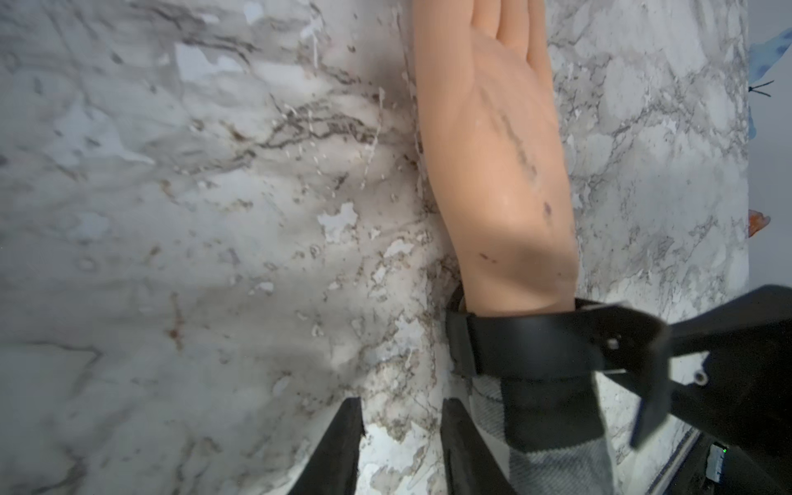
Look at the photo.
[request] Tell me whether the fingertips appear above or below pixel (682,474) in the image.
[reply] In the image, the fingertips are above pixel (682,474).
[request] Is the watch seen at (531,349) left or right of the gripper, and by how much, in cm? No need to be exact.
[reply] 4 cm to the right to line up with the watch seen at (531,349).
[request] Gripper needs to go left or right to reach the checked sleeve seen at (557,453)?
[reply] Right.
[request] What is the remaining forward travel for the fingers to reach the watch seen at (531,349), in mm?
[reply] 8 mm along the approach axis.
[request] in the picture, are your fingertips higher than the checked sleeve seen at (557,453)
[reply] Yes.
